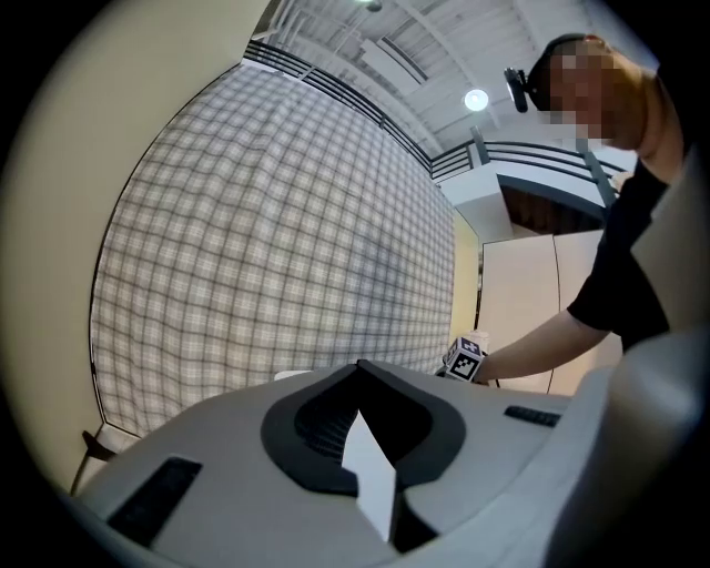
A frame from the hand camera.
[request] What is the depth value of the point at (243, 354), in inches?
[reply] Around 17.3 in.
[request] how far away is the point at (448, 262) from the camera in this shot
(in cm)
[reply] Around 127.3 cm.
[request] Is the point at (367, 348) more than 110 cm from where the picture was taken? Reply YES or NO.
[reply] NO.
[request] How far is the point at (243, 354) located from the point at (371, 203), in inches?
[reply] Around 31.9 in.
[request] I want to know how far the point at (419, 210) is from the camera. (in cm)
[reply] Around 104.2 cm.
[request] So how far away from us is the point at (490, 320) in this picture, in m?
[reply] Around 1.679 m.
